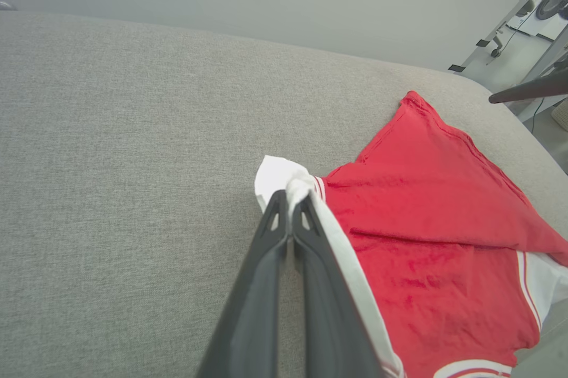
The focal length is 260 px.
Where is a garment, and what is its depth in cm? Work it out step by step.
Location: (456, 245)
Edges: (345, 164), (529, 347)
Size in the image = sqrt((529 - 345)^2 + (347 - 164)^2) = 260 px
Physical size: about 25.1 cm
Depth = focal length * physical size / size in the image = 260 * 25.1 / 260 = 25.1 cm
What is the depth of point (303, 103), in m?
0.323
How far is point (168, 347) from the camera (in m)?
0.166
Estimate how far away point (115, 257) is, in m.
0.180
